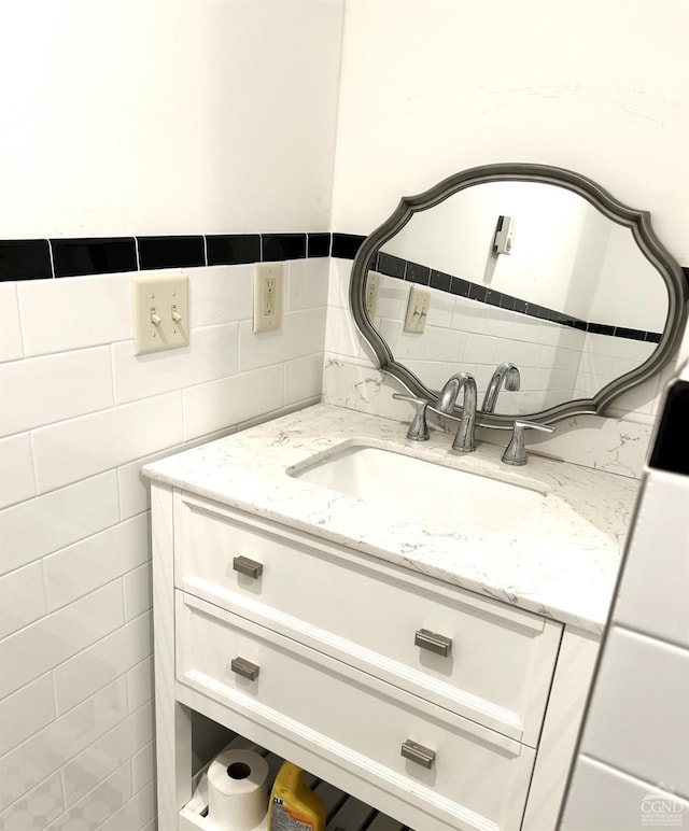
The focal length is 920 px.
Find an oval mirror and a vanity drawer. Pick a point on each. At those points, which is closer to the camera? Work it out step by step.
Oval mirror: at (518, 294), depth ≈ 171.6 cm
Vanity drawer: at (373, 616), depth ≈ 145.1 cm
Compare the depths: 145.1 < 171.6
Closer: vanity drawer
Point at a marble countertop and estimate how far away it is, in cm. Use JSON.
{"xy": [436, 550], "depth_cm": 138.6}
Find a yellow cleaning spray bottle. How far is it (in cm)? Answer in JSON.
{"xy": [294, 803], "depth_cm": 169.7}
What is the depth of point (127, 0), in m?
1.390
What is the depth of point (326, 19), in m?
1.754
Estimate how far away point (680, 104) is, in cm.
153.5
